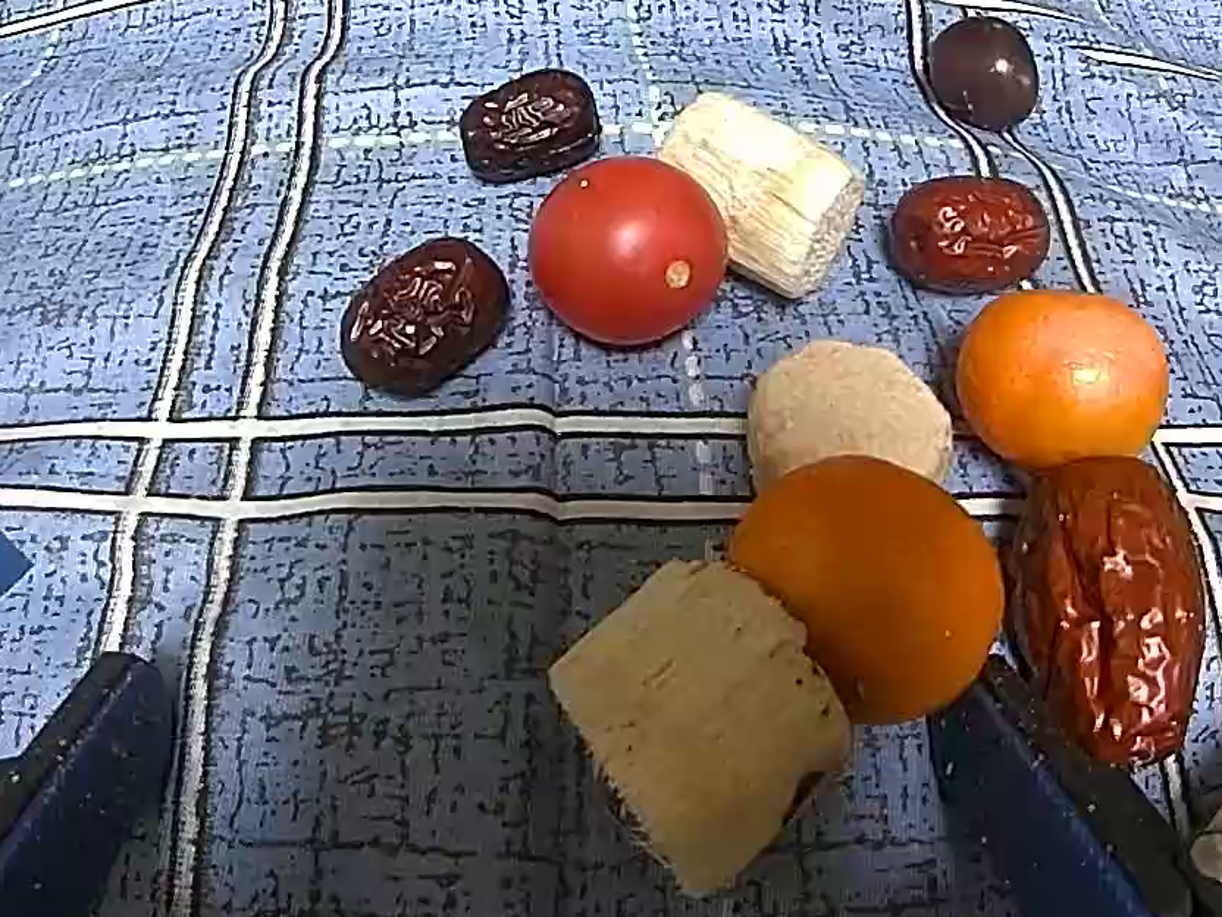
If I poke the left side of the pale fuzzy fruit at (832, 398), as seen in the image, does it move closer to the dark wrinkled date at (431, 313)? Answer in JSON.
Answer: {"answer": "no"}
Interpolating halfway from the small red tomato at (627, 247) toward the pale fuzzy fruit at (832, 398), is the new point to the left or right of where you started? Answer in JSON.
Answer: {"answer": "right"}
